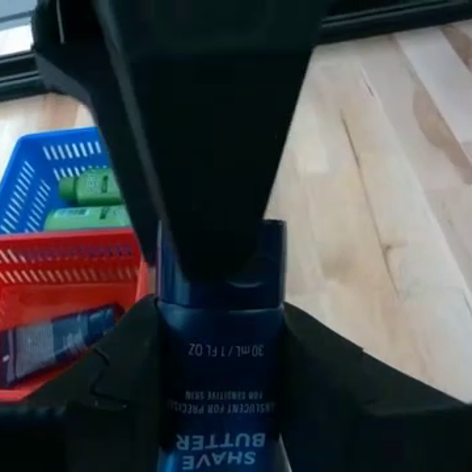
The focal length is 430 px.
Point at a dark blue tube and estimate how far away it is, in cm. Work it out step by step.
Position in the image: (222, 315)
Edges: (164, 346), (278, 346)
Size in the image = 278 - 164 = 114 px
Physical size: about 2.2 cm
Depth = focal length * physical size / size in the image = 430 * 2.2 / 114 = 8.3 cm
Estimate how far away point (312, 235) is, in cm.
32.7
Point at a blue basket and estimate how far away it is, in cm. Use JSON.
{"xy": [54, 155], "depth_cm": 38.3}
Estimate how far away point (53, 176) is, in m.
0.40
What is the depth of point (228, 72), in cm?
6.0
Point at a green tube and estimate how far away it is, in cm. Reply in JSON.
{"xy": [91, 189], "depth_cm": 36.4}
